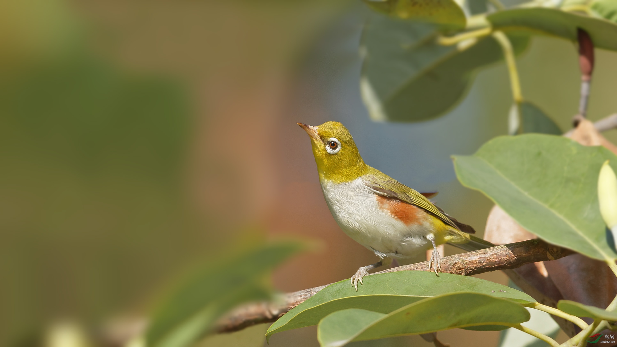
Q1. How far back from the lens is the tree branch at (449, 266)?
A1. Roughly 0.239 metres.

